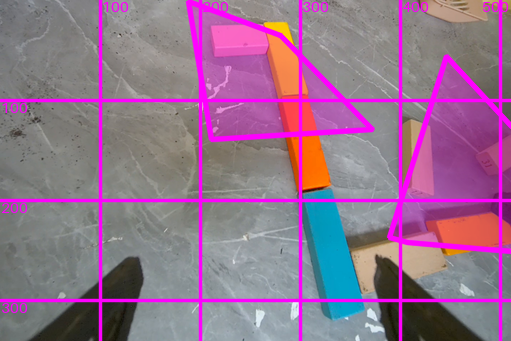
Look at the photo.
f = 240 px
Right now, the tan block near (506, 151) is 34.4cm from the gripper tips.
